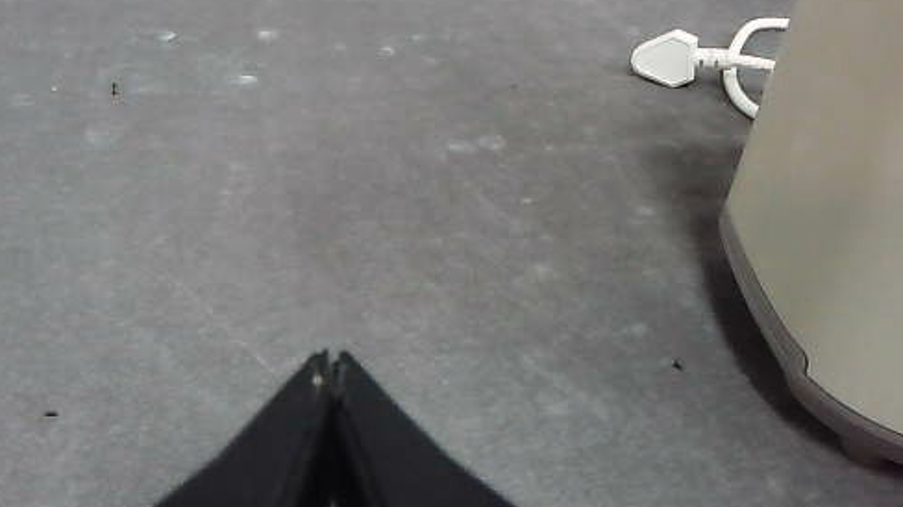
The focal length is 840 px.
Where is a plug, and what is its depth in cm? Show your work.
Position in the image: (663, 60)
Edge pixels: (664, 34), (664, 84)
Span in pixels = 84 − 34 = 50 px
Physical span ≈ 3.0 cm
Depth = focal length × physical span ÷ span in pixels = 840 × 3.0 ÷ 50 = 50.4 cm
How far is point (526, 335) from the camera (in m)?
0.316
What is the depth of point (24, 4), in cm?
58.4
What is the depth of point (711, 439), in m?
0.277
